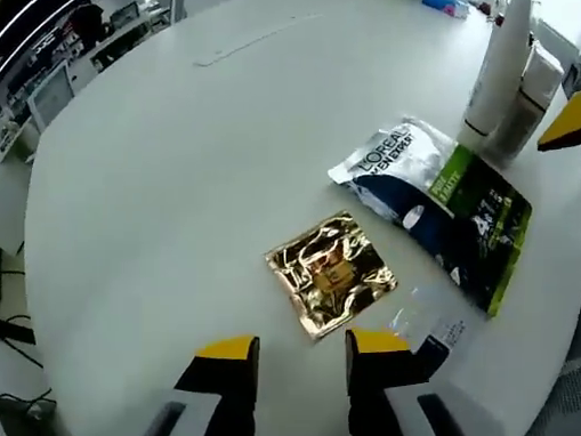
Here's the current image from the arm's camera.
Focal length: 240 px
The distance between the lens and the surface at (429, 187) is 160 millimeters.
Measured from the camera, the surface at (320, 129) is 206 millimeters away.
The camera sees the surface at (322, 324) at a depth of 134 millimeters.
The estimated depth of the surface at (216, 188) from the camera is 191 millimeters.
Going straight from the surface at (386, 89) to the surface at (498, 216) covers 175 millimeters.
